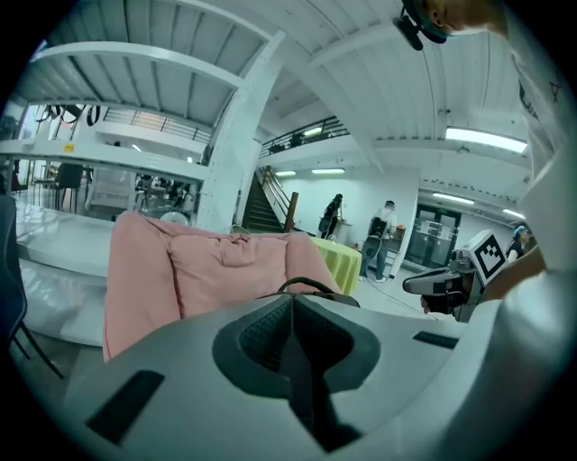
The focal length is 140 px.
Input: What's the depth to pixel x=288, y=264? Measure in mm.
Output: Roughly 505 mm from the viewpoint.
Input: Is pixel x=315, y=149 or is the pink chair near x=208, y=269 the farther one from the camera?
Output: Pixel x=315, y=149, I'd say.
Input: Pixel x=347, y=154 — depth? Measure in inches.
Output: I'd estimate 126.7 in.
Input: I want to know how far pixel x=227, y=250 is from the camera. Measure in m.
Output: 0.344 m or so.
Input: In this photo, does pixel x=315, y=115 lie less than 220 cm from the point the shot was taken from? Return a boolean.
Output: False
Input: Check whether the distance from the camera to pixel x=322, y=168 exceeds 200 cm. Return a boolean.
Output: True
